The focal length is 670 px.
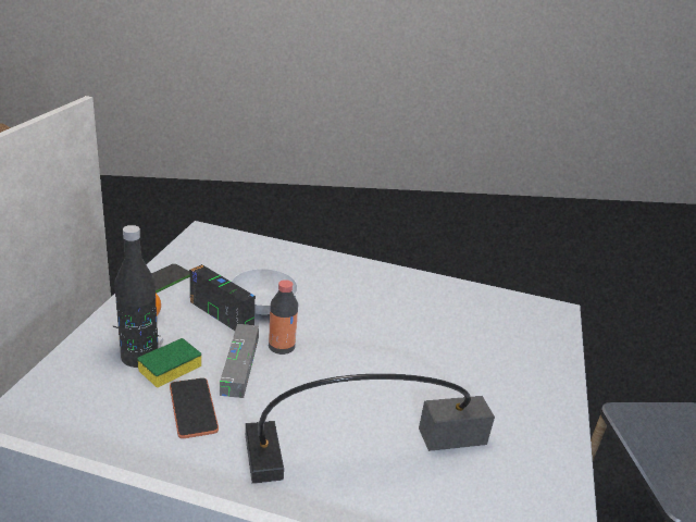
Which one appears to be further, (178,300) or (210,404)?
(178,300)

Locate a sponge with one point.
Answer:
(170,362)

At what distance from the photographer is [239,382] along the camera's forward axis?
51.26 inches

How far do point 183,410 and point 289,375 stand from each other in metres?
0.235

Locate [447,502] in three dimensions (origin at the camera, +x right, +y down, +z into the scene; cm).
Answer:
(17.1, 41.7, 114.6)

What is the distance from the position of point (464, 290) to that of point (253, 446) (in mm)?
794

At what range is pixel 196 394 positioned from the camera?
1304mm

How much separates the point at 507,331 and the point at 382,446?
20.56 inches

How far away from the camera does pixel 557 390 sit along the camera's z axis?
143.8cm

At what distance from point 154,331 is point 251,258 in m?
0.481

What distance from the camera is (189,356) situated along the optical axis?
4.461ft

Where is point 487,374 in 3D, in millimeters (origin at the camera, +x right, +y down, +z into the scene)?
(307, 250, 1462)

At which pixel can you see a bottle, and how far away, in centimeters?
(135,301), 128.6 centimeters

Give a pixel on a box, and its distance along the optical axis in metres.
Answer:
(239, 361), 1.356 metres

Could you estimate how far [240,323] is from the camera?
1.479 m

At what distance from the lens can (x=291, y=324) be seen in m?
1.419

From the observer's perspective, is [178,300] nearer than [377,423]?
No

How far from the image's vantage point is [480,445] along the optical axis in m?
1.270

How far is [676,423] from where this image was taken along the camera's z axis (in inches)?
76.77

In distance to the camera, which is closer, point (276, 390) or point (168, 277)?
point (276, 390)
